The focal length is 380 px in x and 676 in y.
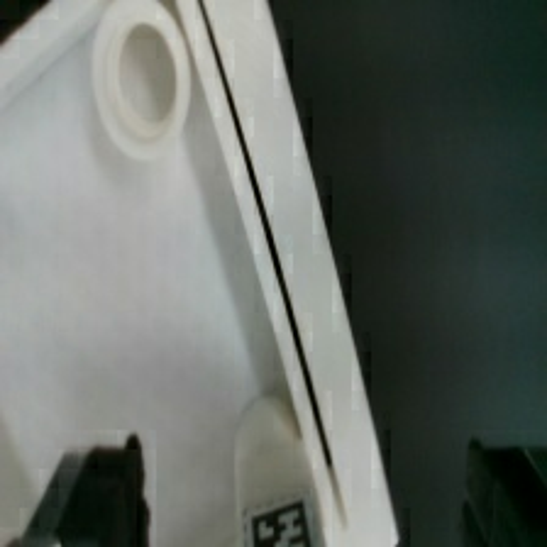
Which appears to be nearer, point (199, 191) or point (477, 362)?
point (199, 191)

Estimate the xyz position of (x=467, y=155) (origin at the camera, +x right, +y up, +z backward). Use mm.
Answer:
(96, 32, -195)

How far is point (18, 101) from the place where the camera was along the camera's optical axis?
6.11 inches

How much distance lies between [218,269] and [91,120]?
6.3 centimetres

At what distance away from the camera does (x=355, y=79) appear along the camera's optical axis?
178 mm

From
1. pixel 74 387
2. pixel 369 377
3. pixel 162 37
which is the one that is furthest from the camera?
pixel 369 377

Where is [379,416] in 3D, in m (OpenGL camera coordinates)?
(0.055, -0.045, -0.209)

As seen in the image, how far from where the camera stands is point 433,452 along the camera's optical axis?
0.219 meters

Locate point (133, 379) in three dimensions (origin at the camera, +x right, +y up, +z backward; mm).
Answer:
(-68, -29, -182)

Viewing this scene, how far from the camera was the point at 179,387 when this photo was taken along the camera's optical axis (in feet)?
0.610

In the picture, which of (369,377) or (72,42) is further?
(369,377)

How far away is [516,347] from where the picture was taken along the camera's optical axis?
218 mm

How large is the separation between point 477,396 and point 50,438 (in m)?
0.222

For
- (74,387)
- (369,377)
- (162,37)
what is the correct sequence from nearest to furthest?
(162,37) → (74,387) → (369,377)

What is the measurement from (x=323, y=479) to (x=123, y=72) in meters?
0.132

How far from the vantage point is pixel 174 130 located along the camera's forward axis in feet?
0.467

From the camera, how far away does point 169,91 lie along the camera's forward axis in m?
0.162

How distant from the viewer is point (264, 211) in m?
0.156

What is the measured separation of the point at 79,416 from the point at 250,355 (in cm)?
8.1

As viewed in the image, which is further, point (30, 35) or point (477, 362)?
point (477, 362)

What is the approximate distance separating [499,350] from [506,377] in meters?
0.012

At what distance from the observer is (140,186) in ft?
0.551

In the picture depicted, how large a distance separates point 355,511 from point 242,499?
57mm
